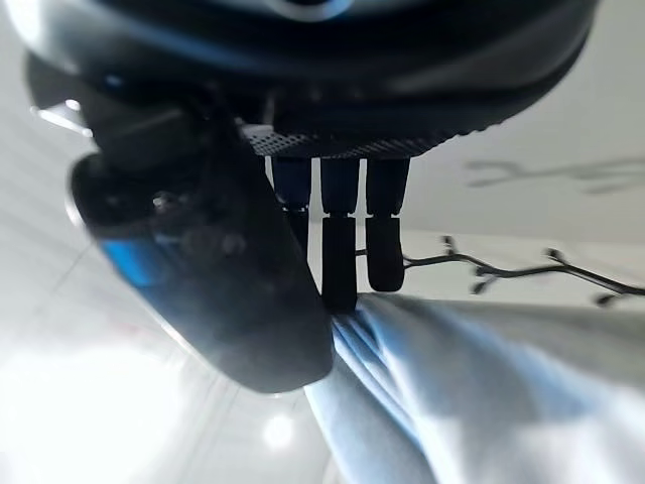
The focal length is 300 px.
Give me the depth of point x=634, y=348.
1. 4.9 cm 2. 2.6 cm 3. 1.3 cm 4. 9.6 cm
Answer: 4
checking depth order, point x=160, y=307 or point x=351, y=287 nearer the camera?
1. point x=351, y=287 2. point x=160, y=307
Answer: 2
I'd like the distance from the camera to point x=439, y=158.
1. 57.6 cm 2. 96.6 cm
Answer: 1
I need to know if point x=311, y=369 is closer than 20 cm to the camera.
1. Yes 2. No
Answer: 1
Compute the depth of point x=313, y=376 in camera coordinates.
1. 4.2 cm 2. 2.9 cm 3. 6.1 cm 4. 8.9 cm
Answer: 4
